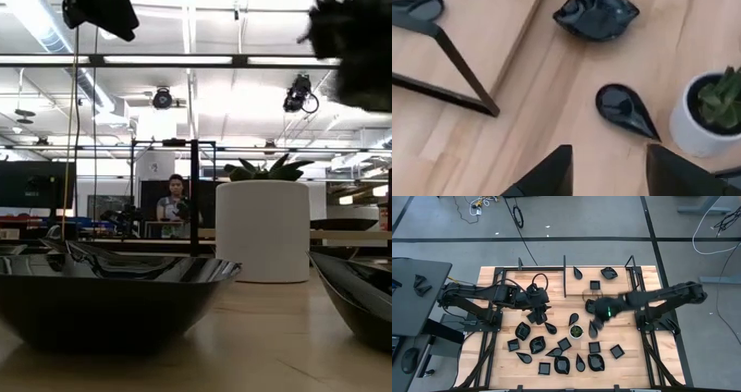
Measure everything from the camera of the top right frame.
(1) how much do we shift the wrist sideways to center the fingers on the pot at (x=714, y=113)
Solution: 11.5 cm right or so.
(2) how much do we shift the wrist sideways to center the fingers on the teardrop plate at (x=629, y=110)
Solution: 4.3 cm right or so.
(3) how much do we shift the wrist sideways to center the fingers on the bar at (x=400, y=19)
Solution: 14.3 cm left or so.
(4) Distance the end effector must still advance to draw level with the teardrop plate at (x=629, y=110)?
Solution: Around 25.6 cm to go.
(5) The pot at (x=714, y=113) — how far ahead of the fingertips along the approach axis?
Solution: Roughly 18.8 cm.
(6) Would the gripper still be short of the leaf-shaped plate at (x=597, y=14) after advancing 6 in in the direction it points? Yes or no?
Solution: Yes.
